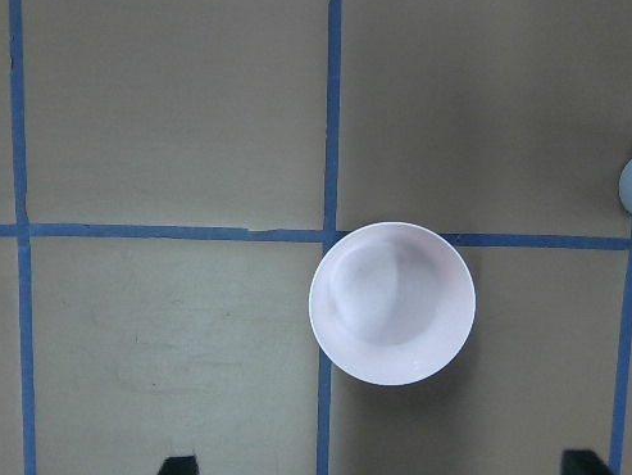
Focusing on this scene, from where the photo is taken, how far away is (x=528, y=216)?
1.509 ft

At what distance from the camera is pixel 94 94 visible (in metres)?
0.460

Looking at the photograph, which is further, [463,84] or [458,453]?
[458,453]

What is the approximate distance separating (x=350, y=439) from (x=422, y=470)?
6.5cm

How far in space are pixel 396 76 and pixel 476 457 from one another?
0.312 meters

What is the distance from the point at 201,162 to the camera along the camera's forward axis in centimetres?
46.4

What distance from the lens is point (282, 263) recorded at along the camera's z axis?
470 mm

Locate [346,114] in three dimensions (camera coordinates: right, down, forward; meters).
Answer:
(0.023, -0.093, 0.455)

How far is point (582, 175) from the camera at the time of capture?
0.454 metres

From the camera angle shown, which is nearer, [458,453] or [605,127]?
[605,127]

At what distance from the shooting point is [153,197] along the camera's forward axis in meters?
0.469

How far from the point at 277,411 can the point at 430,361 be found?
133 millimetres

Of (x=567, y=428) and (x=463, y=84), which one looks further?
(x=567, y=428)

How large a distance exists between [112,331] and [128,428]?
0.082 m

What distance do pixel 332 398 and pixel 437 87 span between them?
257 mm

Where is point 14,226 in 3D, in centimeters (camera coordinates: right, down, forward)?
(-23.5, -0.8, 47.5)

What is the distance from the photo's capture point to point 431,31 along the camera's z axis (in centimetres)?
44.4

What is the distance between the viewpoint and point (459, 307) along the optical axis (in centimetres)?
43.6

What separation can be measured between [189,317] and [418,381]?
0.626 ft

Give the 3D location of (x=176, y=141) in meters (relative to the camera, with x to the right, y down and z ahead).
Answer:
(-0.106, -0.073, 0.463)

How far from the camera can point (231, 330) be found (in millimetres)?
478
